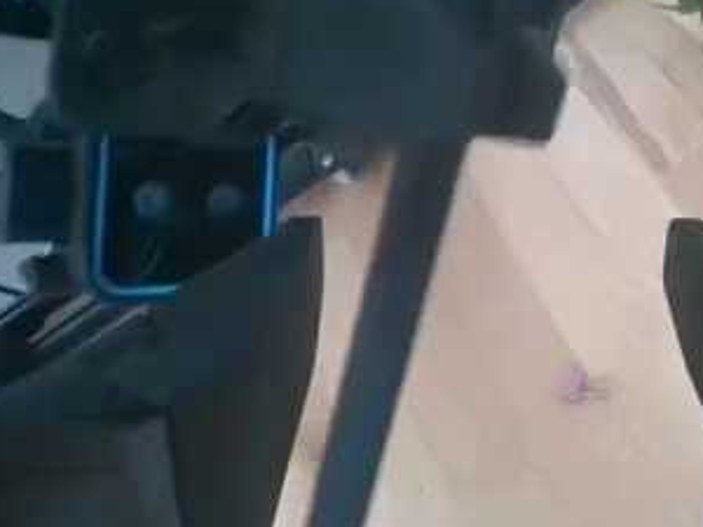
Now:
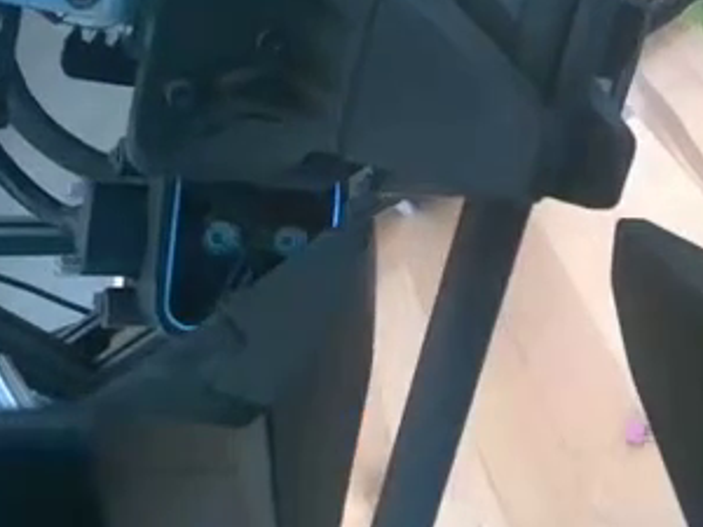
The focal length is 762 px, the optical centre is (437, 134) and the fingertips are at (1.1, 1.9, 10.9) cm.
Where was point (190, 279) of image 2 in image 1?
[122, 241]
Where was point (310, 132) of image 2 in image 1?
[242, 79]
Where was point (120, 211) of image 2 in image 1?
[42, 177]
